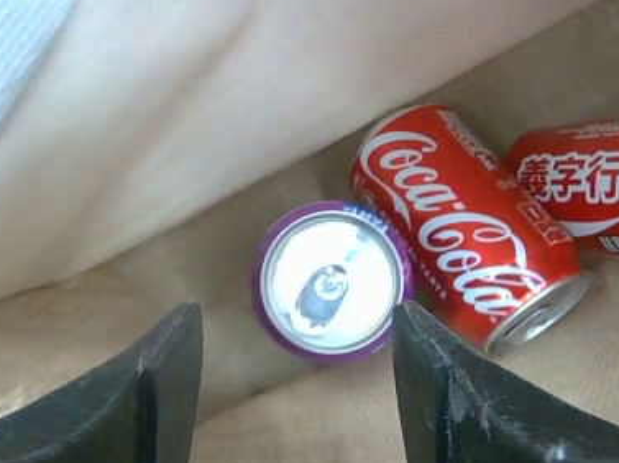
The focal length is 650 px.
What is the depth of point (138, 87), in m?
0.186
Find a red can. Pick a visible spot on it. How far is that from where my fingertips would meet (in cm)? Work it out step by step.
Where the fingertips would meet: at (296, 313), depth ≈ 15.0 cm
Red can: at (496, 261), depth ≈ 27.0 cm
Ahead = object depth - fingertip depth = 27.0 - 15.0 = 12.0 cm
Right of the fingertips ≈ 8.3 cm
Down from the fingertips ≈ -0.9 cm
Distance = sqrt(ahead^2 + right^2 + down^2) = sqrt(12.0^2 + 8.3^2 + (-0.9)^2) = 14.6 cm
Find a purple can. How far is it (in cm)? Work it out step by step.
Position in the image: (332, 268)
Opposite edges: (307, 355), (357, 206)
Span in the image = sqrt((357 - 307)^2 + (355 - 206)^2) = 157 px
Physical span ≈ 6.1 cm
Distance from the camera = focal length * physical span / span in the image = 650 * 6.1 / 157 = 25.3 cm
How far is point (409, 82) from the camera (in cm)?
29.1
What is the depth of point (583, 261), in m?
0.314
